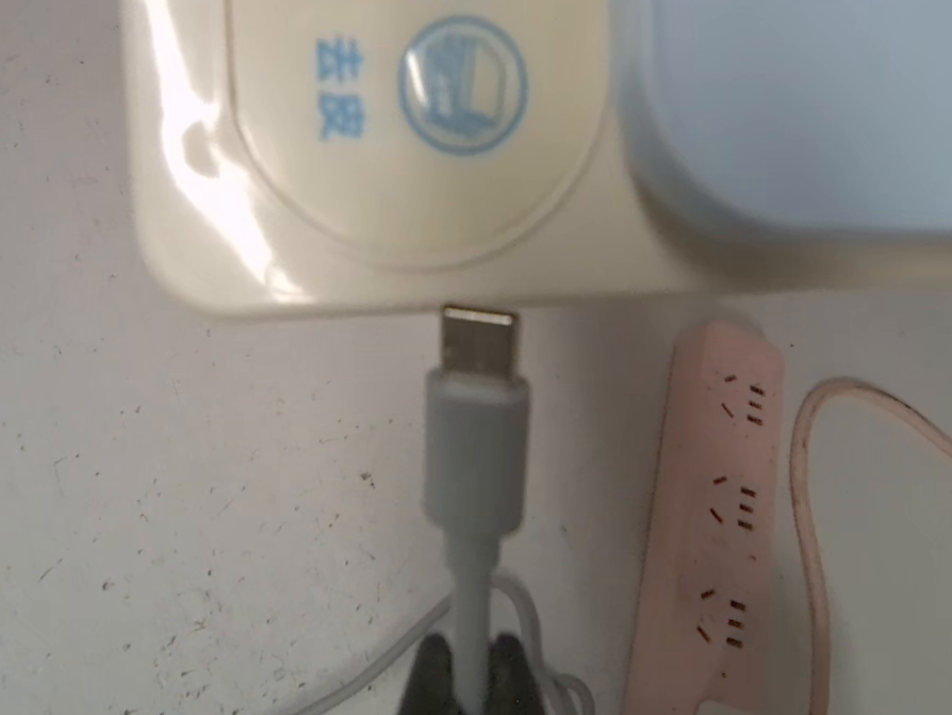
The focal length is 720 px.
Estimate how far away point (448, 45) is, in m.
0.080
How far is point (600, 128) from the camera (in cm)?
8.0
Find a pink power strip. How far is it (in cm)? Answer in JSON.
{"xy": [704, 599], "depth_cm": 28.1}
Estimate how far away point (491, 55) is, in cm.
8.0
